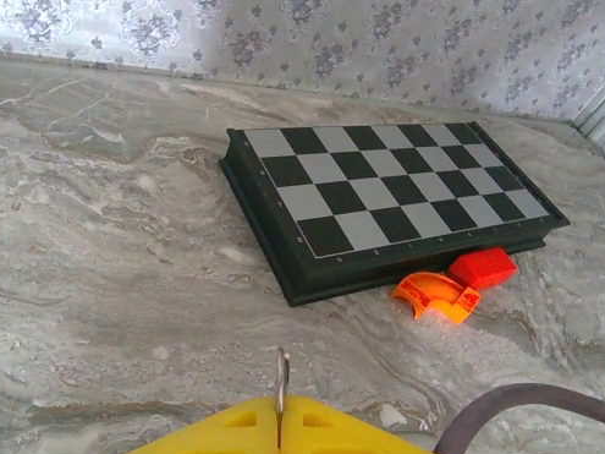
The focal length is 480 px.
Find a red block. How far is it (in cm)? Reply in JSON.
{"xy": [479, 269], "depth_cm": 45.9}
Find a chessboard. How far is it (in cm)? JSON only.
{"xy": [352, 208], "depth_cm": 44.1}
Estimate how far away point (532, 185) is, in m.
0.567
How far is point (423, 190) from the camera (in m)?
0.494
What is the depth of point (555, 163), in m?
0.712
